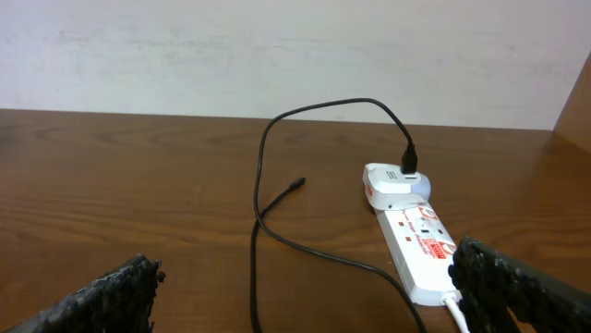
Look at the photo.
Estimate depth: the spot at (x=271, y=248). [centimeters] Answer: 31.3 centimeters, roughly.
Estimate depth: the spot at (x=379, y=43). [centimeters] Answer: 52.8 centimeters, roughly.
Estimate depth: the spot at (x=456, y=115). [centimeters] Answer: 58.3 centimeters, roughly.
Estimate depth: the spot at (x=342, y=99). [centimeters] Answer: 57.8 centimeters, roughly.
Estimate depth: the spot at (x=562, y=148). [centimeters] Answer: 52.1 centimeters, roughly.
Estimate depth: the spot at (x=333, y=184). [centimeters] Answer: 41.4 centimeters, roughly.
